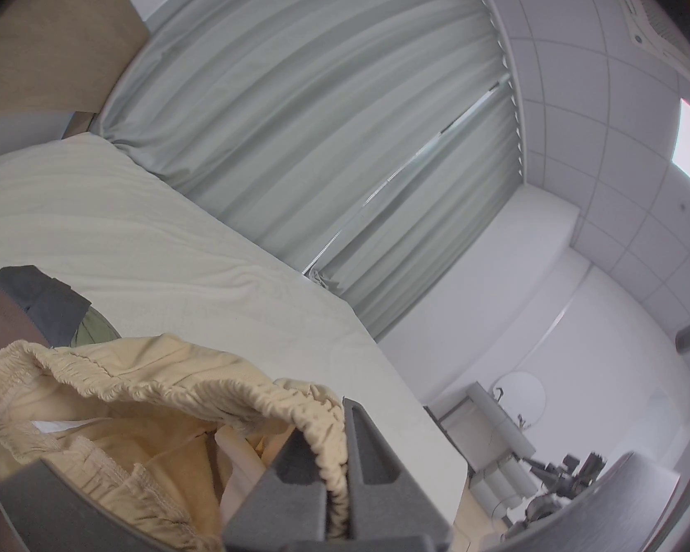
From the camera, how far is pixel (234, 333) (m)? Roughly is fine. 0.4
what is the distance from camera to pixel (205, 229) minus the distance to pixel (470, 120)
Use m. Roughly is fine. -0.6
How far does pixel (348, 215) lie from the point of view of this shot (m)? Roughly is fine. 1.3
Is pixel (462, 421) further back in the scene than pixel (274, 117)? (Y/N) Y.
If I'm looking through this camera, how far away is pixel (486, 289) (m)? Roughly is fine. 2.0
